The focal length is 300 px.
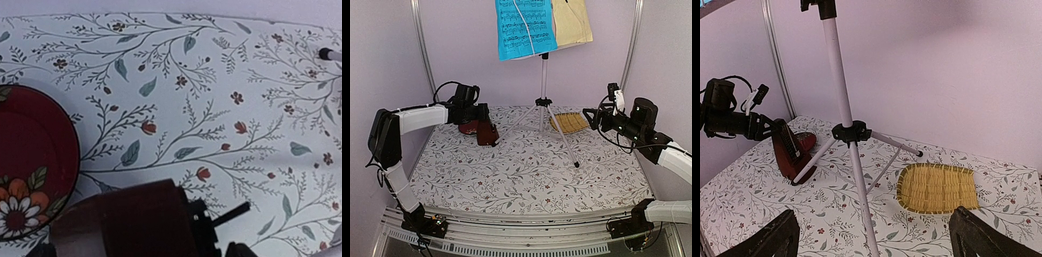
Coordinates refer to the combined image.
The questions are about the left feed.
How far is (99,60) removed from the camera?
0.339 m

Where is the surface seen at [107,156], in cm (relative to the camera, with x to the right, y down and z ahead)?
(-6.2, 2.8, 29.2)

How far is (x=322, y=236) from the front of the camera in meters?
0.302

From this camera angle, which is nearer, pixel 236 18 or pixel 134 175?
pixel 134 175

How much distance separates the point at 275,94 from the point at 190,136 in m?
0.136

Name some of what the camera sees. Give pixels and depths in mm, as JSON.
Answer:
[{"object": "metronome", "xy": [125, 238], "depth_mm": 81}]

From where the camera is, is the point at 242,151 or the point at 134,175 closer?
the point at 134,175

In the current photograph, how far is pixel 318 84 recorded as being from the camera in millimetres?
403

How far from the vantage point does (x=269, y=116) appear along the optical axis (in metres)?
0.357

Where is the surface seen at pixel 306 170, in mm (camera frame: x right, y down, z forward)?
(162, 51, 335)

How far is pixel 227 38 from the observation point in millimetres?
401

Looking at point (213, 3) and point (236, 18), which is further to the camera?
point (236, 18)

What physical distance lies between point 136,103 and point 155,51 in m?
0.080

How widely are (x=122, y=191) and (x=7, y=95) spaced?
25.0 cm

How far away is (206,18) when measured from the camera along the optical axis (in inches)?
16.09

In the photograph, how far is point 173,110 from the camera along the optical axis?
331 mm

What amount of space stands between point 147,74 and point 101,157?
114 mm

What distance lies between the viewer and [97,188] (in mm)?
276
